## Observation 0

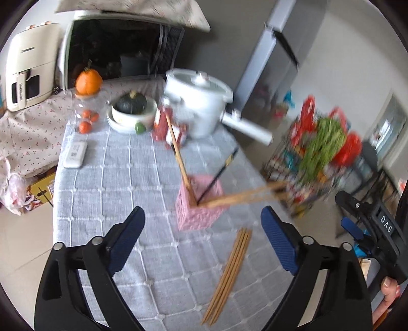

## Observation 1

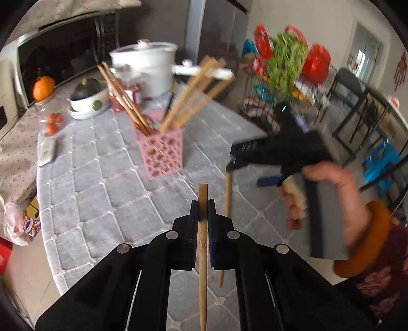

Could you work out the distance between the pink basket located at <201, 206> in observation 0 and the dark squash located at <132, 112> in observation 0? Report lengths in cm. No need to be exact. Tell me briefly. I'd say 34 centimeters.
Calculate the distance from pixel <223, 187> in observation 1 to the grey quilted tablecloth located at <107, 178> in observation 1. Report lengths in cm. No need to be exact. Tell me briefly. Straight line: 21 centimeters.
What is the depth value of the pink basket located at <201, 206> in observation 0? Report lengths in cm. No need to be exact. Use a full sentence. The pink basket located at <201, 206> in observation 0 sits about 25 centimeters away.
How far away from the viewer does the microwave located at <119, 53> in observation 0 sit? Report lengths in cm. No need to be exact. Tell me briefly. That's 37 centimeters.
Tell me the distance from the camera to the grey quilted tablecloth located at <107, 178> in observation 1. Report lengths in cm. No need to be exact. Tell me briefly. Approximately 24 centimeters.
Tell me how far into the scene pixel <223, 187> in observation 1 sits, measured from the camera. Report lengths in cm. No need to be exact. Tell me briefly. 26 centimeters or so.
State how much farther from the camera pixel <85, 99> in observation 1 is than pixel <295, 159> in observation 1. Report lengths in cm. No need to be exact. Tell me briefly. Around 16 centimeters deeper.
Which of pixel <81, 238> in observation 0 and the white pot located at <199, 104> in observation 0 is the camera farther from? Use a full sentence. The white pot located at <199, 104> in observation 0 is the more distant one.
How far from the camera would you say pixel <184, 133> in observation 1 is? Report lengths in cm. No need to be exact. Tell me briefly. Maybe 35 centimeters.
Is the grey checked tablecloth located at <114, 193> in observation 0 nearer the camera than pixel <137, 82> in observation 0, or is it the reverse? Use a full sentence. The nearer one is the grey checked tablecloth located at <114, 193> in observation 0.
